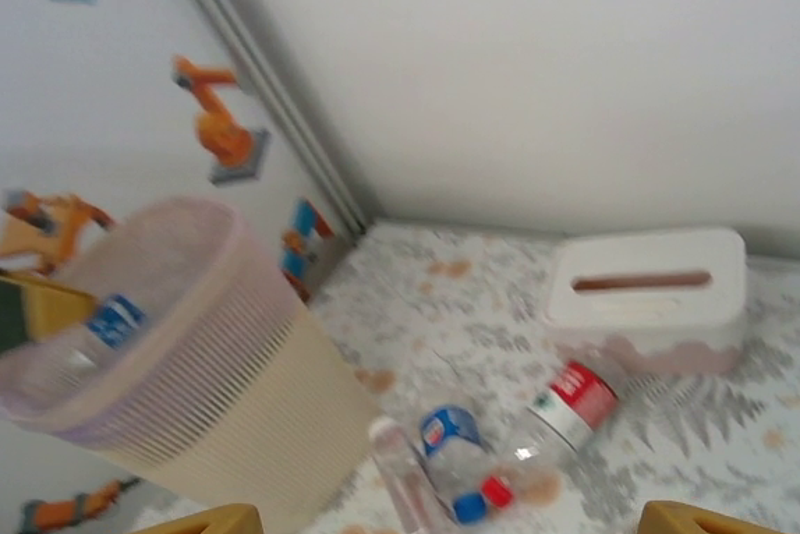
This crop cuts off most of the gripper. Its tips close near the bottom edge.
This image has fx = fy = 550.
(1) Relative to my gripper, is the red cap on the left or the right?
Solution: Right.
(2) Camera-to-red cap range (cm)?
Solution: 51.1 cm.
